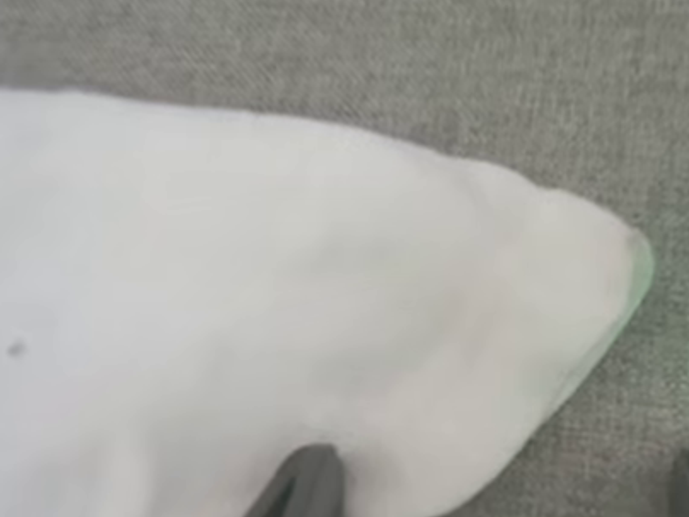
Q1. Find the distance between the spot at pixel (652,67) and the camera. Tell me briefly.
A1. Roughly 5.1 inches.

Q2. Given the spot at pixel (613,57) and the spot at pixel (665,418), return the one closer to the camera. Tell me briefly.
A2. The spot at pixel (665,418) is in front.

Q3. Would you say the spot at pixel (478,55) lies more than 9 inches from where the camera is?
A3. no

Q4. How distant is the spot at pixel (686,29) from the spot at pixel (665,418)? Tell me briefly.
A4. My estimate is 2.5 inches.

